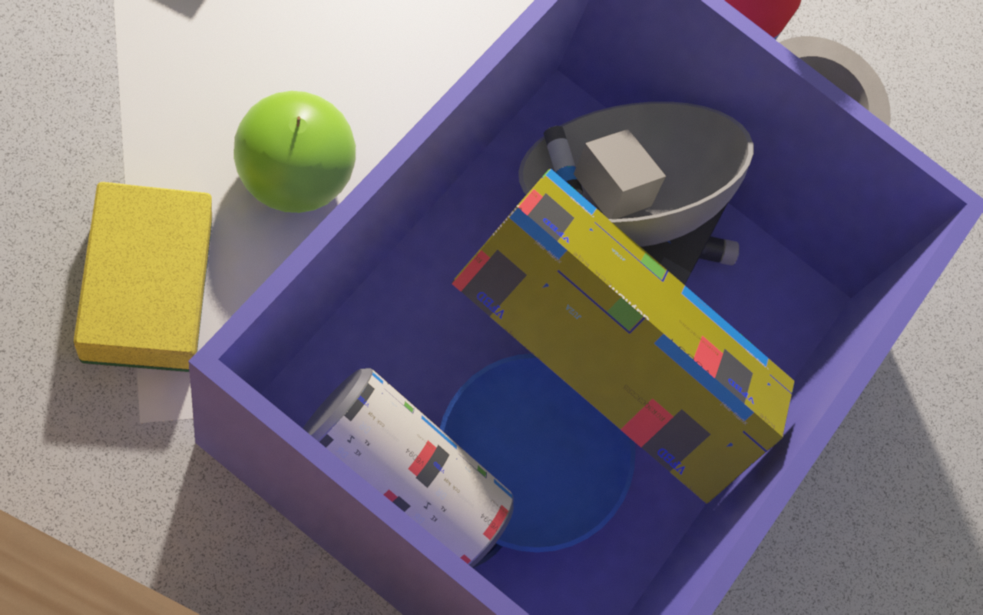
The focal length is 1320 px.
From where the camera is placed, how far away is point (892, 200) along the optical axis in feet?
2.852

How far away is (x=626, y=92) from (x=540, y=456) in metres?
0.283

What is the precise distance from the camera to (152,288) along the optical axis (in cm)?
84.6

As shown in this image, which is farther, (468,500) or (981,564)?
(981,564)

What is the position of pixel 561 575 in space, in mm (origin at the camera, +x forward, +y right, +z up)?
(867, 46, -176)

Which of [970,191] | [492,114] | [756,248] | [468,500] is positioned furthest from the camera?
[756,248]

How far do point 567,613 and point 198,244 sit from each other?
34.0 cm

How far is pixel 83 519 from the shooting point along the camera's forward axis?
825mm

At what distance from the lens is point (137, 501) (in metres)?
0.835

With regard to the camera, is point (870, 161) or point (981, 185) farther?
point (981, 185)

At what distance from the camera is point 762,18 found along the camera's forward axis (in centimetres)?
88.2

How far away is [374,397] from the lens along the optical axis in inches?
29.56

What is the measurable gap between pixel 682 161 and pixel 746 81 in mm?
74

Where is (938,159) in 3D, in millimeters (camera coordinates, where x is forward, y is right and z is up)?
(1043, 353, 117)

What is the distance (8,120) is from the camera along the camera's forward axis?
0.908 m

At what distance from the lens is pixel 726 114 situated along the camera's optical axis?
0.893 m

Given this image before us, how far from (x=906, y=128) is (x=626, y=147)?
0.301 m
